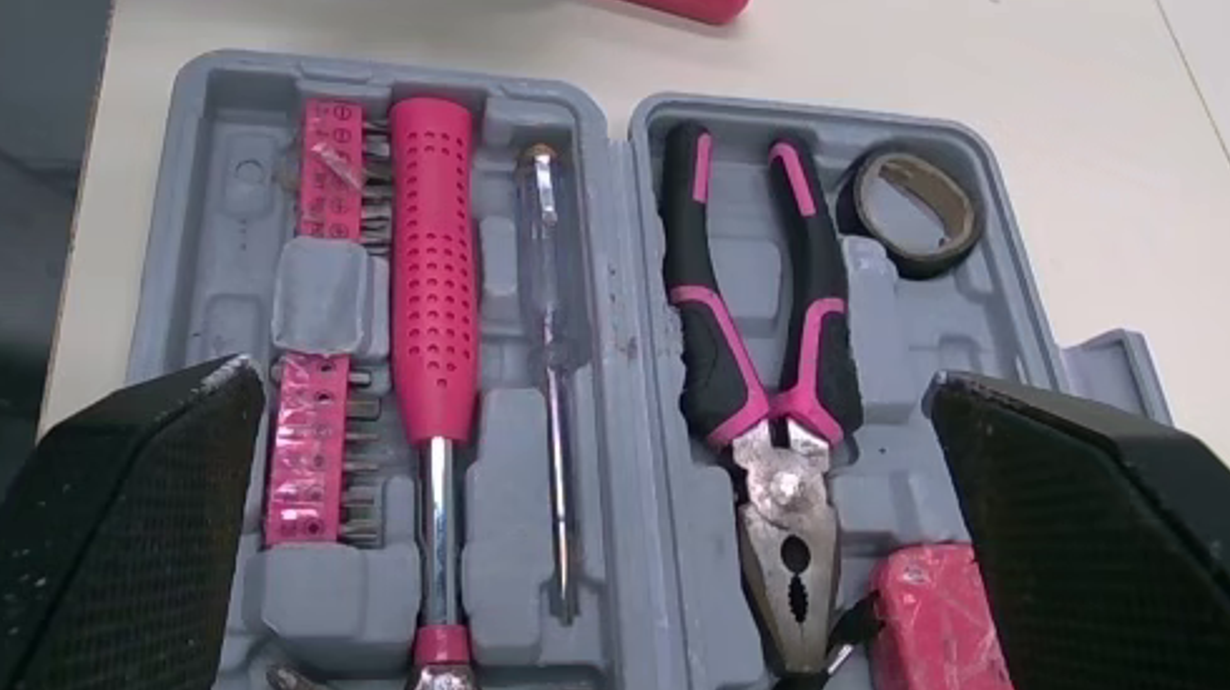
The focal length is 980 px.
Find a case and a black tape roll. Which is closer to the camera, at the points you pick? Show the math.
Case: at (663, 638), depth ≈ 22.5 cm
Black tape roll: at (904, 169), depth ≈ 30.8 cm
Compare the depths: 22.5 < 30.8
Closer to the camera: case
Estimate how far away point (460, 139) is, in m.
0.28
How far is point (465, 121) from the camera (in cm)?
28.4
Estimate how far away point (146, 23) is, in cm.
30.6
